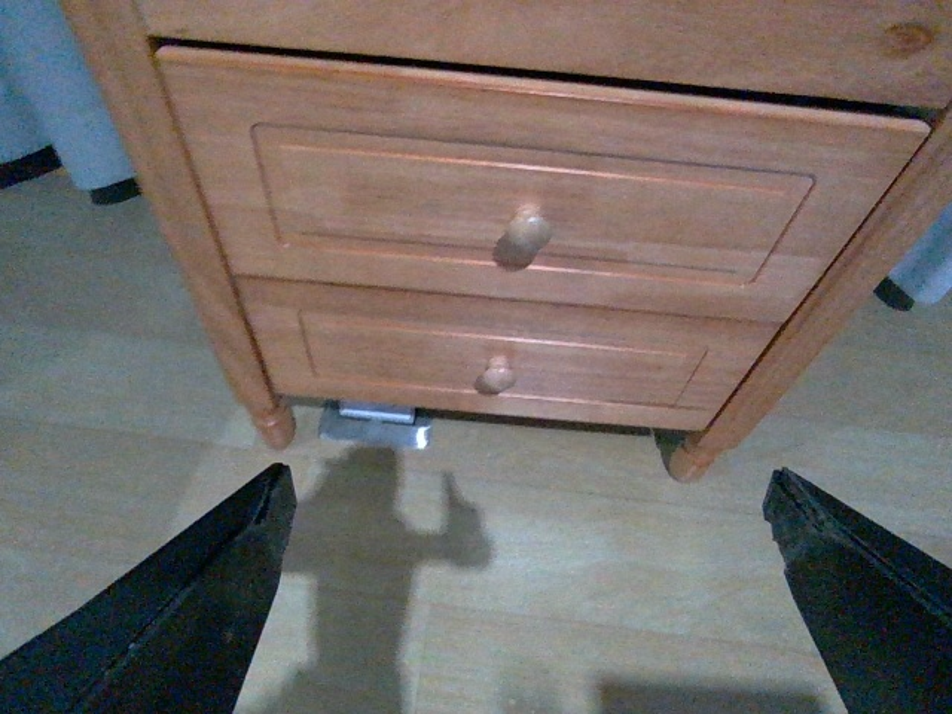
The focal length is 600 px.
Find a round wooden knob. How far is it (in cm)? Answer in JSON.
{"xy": [527, 237], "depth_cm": 31.4}
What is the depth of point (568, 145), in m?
0.286
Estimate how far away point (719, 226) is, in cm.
31.8
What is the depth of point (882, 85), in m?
0.262
